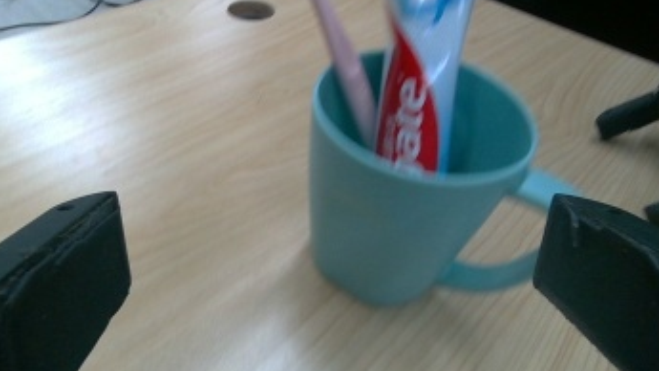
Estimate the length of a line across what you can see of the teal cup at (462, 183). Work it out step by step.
True span ≈ 9.7 cm
Opposite edges: (311, 188), (563, 181)
Span in the image = √((563 - 311)² + (188 - 181)²) = 252 px
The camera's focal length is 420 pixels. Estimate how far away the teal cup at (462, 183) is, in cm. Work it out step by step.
Depth = focal length · true span / span in the image = 420 · 9.7 / 252 = 16.2 cm
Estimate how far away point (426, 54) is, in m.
0.15
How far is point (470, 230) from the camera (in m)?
0.17
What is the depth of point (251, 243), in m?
0.24
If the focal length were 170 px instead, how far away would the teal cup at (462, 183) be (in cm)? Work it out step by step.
Depth = focal length · true span / span in the image = 170 · 9.7 / 252 = 6.5 cm
